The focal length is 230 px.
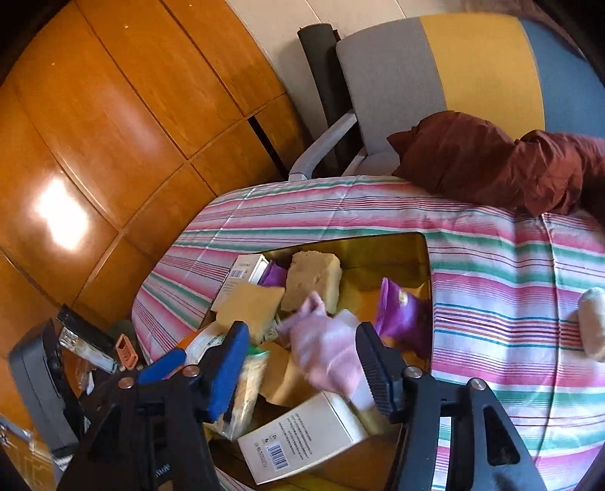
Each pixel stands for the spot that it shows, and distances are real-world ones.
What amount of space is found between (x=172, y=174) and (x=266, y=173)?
0.493 metres

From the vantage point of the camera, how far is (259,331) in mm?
228

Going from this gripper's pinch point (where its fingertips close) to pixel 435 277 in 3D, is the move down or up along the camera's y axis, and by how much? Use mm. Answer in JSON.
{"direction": "up", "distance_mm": 23}

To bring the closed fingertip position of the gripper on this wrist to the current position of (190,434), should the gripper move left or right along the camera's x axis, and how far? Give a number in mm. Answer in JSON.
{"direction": "left", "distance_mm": 32}

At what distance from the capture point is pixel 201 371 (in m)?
0.076

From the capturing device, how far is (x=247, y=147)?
99.4 cm

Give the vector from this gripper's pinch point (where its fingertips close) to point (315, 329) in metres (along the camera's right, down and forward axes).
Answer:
(0.011, 0.017, 0.060)

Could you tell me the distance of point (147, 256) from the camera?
29.20 inches

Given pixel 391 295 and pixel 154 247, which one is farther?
pixel 154 247

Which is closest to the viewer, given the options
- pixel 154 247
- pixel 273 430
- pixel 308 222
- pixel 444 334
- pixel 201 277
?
pixel 273 430

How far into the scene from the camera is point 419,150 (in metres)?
0.304

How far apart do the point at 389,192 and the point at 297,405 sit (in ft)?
1.109

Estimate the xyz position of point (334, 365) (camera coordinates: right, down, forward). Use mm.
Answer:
(24, 74, 160)

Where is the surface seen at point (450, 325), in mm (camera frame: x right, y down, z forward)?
(146, 60, 190)

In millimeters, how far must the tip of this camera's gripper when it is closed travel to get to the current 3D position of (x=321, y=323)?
68

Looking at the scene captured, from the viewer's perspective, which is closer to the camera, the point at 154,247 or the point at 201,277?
the point at 201,277

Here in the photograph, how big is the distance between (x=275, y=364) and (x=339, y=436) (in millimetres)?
91

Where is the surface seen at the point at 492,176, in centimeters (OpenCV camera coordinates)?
(22.7, -10.5, 19.1)

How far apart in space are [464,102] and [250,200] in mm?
764

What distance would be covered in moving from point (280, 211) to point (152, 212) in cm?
58.0

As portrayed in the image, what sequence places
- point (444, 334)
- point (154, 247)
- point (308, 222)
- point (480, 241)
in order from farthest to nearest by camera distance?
point (154, 247)
point (308, 222)
point (480, 241)
point (444, 334)

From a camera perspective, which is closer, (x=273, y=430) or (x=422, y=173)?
(x=273, y=430)

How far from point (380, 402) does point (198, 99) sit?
1.123 meters

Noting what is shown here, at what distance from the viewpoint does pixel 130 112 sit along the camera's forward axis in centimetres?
54.8

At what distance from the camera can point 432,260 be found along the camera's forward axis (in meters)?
0.244

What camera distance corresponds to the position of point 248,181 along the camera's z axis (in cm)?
104.7

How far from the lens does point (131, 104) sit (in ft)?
1.766
